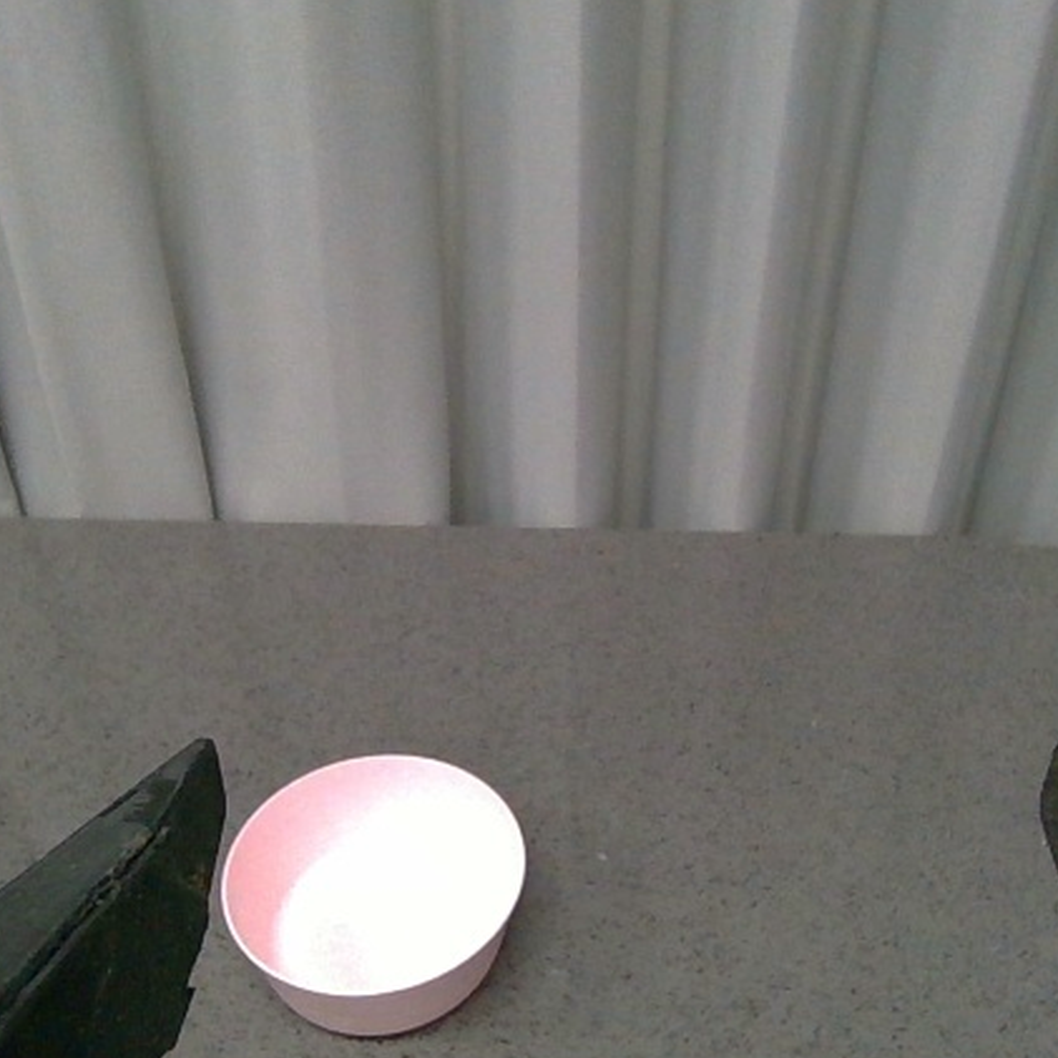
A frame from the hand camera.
| the bowl width | 4.6 inches |
| the bowl observed depth | 17.6 inches |
